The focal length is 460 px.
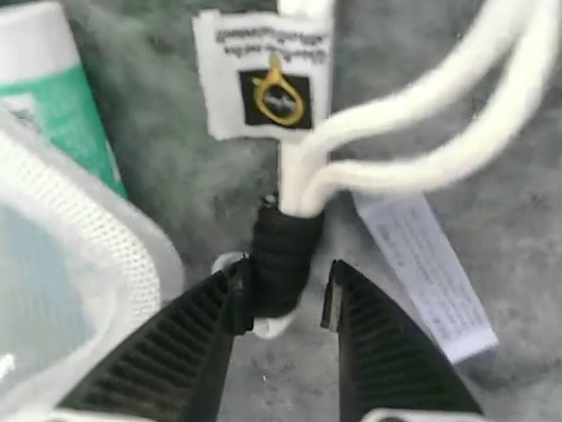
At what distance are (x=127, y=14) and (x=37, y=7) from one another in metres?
0.02

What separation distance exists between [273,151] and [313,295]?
5.1 centimetres

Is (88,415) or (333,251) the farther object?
(333,251)

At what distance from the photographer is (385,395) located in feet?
0.28

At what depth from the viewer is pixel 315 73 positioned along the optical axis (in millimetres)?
110

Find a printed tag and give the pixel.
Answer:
[264, 72]

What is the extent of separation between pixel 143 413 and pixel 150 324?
2.5cm

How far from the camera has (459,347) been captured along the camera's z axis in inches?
5.89

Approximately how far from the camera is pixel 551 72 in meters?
0.11

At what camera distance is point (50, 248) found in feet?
0.43

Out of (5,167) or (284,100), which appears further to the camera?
(284,100)

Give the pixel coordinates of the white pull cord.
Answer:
(413, 89)

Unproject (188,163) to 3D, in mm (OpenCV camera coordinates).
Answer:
(-25, -13, 124)

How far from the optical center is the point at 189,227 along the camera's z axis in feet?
0.44

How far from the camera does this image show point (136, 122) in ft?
0.39

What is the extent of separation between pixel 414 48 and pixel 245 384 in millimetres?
124

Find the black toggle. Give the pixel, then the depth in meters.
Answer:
(282, 237), 0.117 meters

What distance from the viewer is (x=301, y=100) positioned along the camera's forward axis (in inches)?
4.46

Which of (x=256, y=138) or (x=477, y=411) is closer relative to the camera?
(x=477, y=411)

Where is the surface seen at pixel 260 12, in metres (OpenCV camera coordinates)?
(-0.005, -0.046, 0.106)
